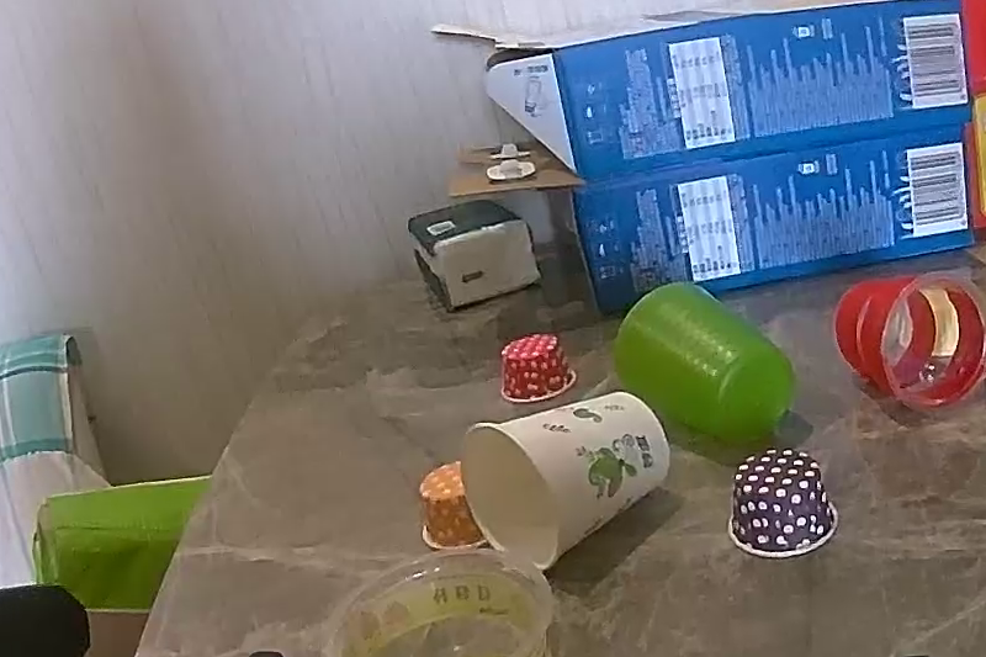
If someone looked at this image through the back of the sheet, on which side of the red cup @ <913, 339> would they see the white paper cup @ <568, 475>, right or left?
A. right
B. left
A
If something were placed exactly halfway between the white paper cup @ <568, 475> and the red cup @ <913, 339>, would it appear to the left of the white paper cup @ <568, 475>?
A. no
B. yes
A
Scanning upward from the bottom edge of the image, which of the green cup @ <704, 360> or the white paper cup @ <568, 475> do you hit last?
A. the green cup
B. the white paper cup
A
If only the left half of the picture were kept, would the green cup @ <704, 360> be cropped out?
A. yes
B. no
A
